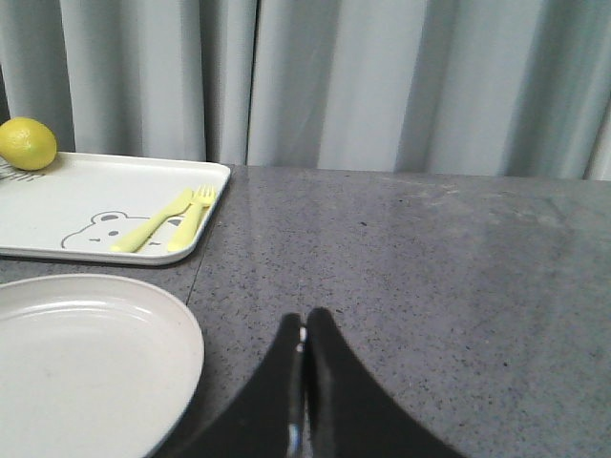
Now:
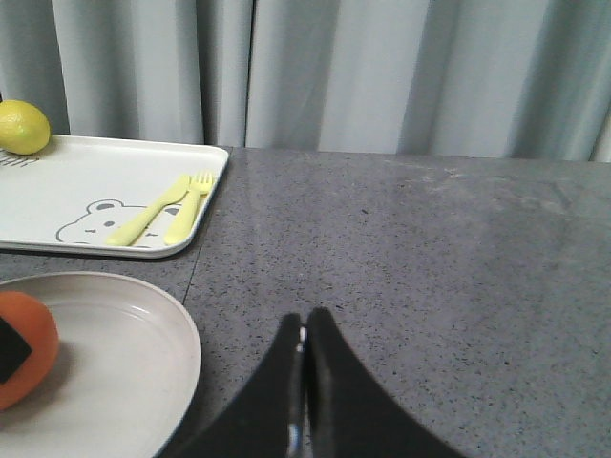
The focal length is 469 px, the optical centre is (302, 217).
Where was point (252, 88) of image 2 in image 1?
[254, 107]
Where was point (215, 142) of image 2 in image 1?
[217, 160]
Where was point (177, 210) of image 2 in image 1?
[179, 221]
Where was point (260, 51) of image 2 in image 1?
[261, 71]
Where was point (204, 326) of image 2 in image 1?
[206, 329]
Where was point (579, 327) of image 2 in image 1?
[576, 332]
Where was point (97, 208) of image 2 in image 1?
[102, 219]
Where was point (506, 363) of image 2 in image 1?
[505, 364]
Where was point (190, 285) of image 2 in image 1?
[192, 290]
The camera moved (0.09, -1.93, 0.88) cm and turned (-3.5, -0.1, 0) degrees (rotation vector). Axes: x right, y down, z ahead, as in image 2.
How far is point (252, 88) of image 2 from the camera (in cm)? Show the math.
Match in image 1: (254, 107)
Lens distortion: small
With the camera's turn undone = (254, 107) rotated by (3.5, 0.1, 0) degrees = (254, 76)
Shift in y = 76 - 88 = -12 px
Pixels from centre = 76 - 217 = -141 px
Depth = (focal length * move down - pixels from centre * move ahead) / shift = (469 * (-1.93) - (-141) * 0.88) / (-12) = (-905.17 - (-124.08)) / (-12) = -781.09 / (-12) = 65.1 cm
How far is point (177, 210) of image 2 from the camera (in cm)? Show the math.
Match in image 1: (179, 221)
Lens distortion: small
With the camera's turn undone = (179, 221) rotated by (3.5, 0.1, 0) degrees = (180, 192)
Shift in y = 192 - 210 = -18 px
Pixels from centre = 192 - 217 = -25 px
Depth = (focal length * move down - pixels from centre * move ahead) / shift = (469 * (-1.93) - (-25) * 0.88) / (-18) = (-905.17 - (-22)) / (-18) = -883.17 / (-18) = 49.1 cm
